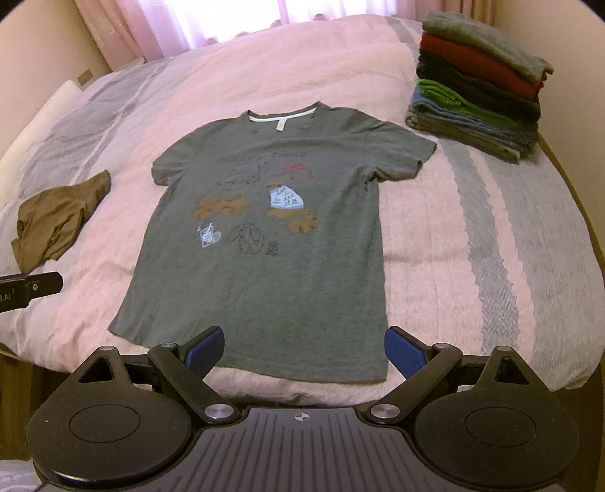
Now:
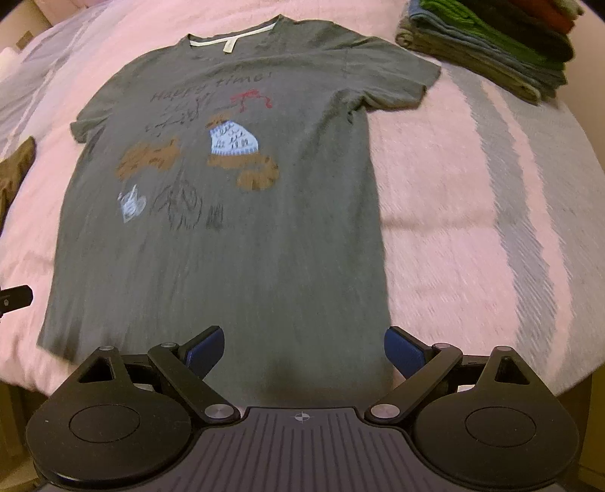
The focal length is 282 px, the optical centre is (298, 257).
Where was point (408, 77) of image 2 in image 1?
[409, 154]
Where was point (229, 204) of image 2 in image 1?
[282, 241]
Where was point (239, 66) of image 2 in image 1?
[288, 143]
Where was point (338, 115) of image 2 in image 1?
[358, 184]
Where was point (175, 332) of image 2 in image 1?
[237, 321]
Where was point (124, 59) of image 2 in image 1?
[193, 122]
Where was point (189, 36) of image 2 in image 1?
[249, 112]
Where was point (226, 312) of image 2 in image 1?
[276, 309]
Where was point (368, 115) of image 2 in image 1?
[378, 185]
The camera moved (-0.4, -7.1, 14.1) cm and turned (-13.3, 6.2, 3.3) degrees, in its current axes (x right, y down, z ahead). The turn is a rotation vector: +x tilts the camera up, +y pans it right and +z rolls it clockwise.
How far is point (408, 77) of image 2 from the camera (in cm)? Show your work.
Same point in image 1: (409, 154)
Lens distortion: too large to triangulate
Depth ≈ 32.3 cm
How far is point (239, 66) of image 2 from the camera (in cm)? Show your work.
Same point in image 1: (288, 143)
Lens distortion: too large to triangulate
Depth ≈ 37.1 cm
